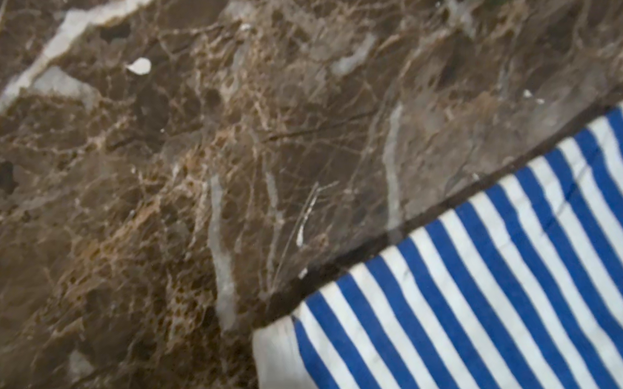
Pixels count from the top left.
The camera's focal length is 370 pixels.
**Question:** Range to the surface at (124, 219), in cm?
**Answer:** About 9.6 centimeters from the camera.

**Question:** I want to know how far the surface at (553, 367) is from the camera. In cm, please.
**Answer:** It's about 12.1 centimeters away.

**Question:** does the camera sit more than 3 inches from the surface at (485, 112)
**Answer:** Yes.

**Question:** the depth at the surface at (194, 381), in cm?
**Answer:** 10.0 centimeters.

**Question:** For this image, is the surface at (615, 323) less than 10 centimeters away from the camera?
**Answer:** No.

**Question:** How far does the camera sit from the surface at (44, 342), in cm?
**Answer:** The camera is 9.0 centimeters from the surface at (44, 342).

